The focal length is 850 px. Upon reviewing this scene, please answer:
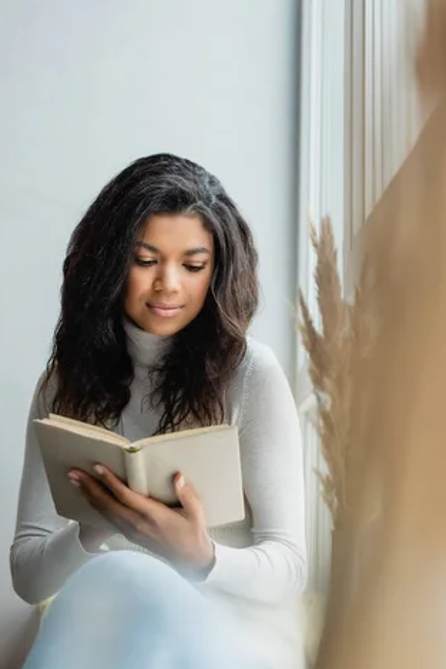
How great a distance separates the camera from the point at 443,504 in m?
0.28

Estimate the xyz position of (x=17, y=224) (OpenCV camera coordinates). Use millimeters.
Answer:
(-277, -148, 1138)

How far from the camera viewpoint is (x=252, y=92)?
1111 mm

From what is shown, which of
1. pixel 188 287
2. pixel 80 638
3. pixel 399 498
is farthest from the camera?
pixel 188 287

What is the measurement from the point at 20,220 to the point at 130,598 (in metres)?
0.55

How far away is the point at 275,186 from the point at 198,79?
0.62 ft

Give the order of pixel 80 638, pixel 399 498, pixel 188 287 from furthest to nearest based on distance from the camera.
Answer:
pixel 188 287 → pixel 80 638 → pixel 399 498

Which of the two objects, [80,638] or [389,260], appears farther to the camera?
[80,638]

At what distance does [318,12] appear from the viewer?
1.07 m

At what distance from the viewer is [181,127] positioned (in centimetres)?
111

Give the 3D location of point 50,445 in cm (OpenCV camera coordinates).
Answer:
(-18, 12, 90)

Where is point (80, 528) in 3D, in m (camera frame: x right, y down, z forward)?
(-0.16, 0.22, 0.97)

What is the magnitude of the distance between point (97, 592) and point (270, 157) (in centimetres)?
57

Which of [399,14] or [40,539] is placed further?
[40,539]

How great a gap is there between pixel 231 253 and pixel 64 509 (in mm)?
353

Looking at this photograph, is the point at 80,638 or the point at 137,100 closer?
the point at 80,638

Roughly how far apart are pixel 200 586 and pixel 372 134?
69cm

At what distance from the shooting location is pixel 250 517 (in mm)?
973

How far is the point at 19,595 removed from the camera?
1.07 metres

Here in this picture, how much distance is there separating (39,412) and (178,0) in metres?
0.58

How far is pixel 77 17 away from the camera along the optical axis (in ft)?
3.78

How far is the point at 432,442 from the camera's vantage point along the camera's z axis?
28cm

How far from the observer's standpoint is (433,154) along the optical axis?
28cm
